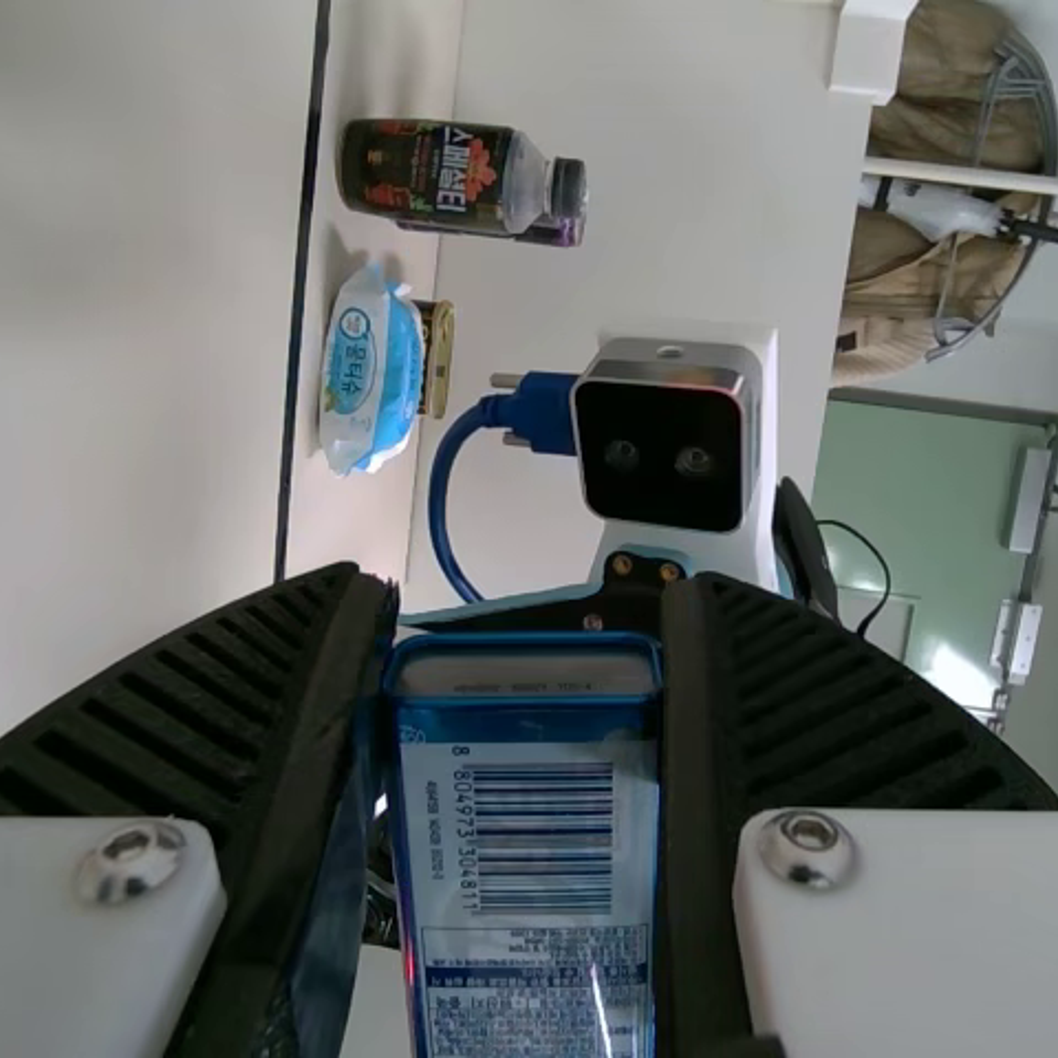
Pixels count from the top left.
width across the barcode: 17 mm
